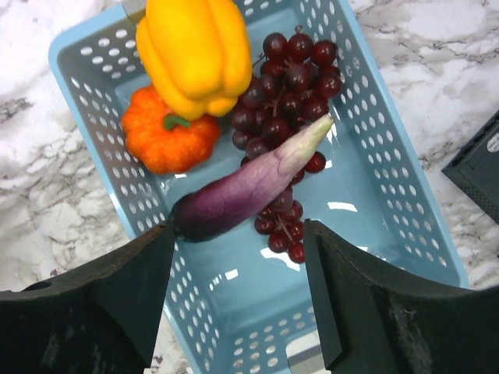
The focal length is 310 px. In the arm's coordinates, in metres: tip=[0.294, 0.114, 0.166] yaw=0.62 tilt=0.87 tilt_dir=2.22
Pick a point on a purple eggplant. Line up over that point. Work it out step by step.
Purple eggplant: pixel (203, 214)
Where the gripper would land: (248, 215)
Error right in the image ≈ -0.034 m
Error up in the image ≈ 0.000 m
Image right, in the arm's axes = (cos(yaw), sin(yaw)) = (cos(0.62), sin(0.62)) = (0.814, 0.581)
Image up, in the arm's axes = (-sin(yaw), cos(yaw)) = (-0.581, 0.814)
Move = error right × image right + error up × image up = -0.034 × (0.814, 0.581) + 0.000 × (-0.581, 0.814) = (-0.028, -0.020) m
Goal = tip + move = (0.294, 0.114) + (-0.028, -0.020) = (0.266, 0.094) m
Length of the move = √((-0.028)² + (-0.020)²) = 0.034 m
Already lined up (within 0.02 m)? 0.034 ≥ 0.02, so no
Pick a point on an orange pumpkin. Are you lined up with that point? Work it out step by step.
Orange pumpkin: pixel (170, 144)
Where the gripper would land: (248, 215)
Error right in the image ≈ -0.062 m
Error up in the image ≈ 0.056 m
Image right, in the arm's axes = (cos(yaw), sin(yaw)) = (cos(0.62), sin(0.62)) = (0.814, 0.581)
Image up, in the arm's axes = (-sin(yaw), cos(yaw)) = (-0.581, 0.814)
Move = error right × image right + error up × image up = -0.062 × (0.814, 0.581) + 0.056 × (-0.581, 0.814) = (-0.083, 0.010) m
Goal = tip + move = (0.294, 0.114) + (-0.083, 0.010) = (0.211, 0.124) m
Length of the move = √((-0.083)² + 0.010²) = 0.084 m
Lined up (within 0.02 m)? 0.084 ≥ 0.02, so no
